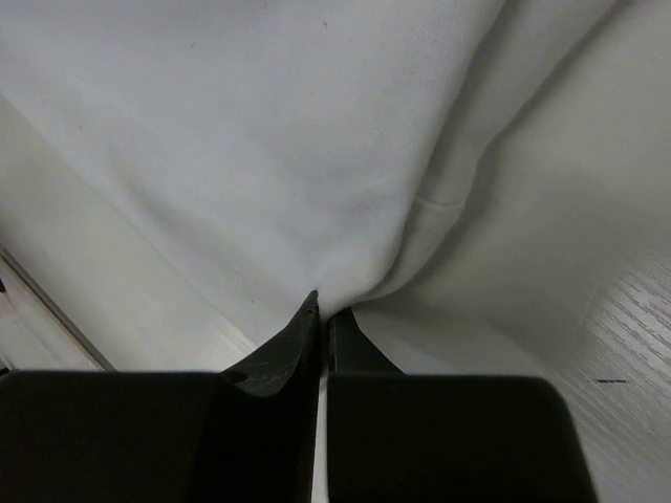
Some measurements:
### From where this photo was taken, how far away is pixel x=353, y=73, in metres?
roughly 0.100 metres

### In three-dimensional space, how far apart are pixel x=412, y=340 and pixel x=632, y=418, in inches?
roughly 2.4 inches

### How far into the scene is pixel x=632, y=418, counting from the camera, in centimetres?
roughly 10.5 centimetres

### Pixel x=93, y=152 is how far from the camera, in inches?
roughly 7.2 inches

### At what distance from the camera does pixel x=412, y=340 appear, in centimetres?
roughly 13.6 centimetres

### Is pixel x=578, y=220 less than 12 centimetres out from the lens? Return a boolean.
true

